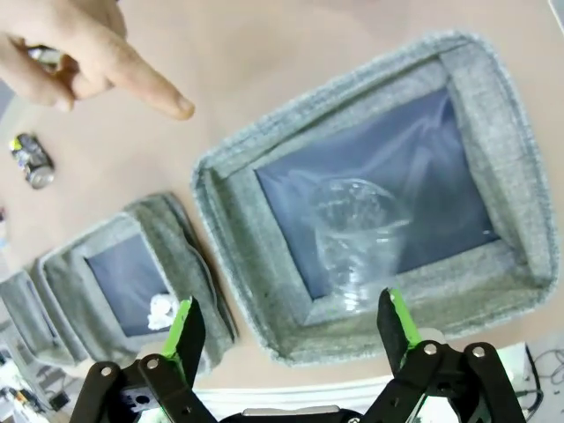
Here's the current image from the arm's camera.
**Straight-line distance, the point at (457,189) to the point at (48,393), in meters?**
2.329 m.

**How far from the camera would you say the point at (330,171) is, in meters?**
0.311 m.

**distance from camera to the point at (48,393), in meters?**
1.450 m.

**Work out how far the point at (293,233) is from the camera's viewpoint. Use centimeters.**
34.2 cm.

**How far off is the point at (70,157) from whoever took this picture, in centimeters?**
44.5 cm.

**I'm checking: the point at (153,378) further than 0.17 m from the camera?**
No.

